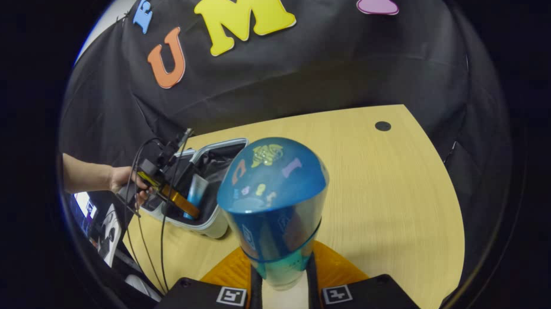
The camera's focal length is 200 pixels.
Where along the depth axis is the wooden table near x=383, y=198, counting from the camera (cm)? Tell me briefly.
Answer: Maybe 36.5 centimeters.
Point to a shiny blue bottle.
Answer: x=273, y=204
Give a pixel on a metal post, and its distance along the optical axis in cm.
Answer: This photo doesn't show any metal post.
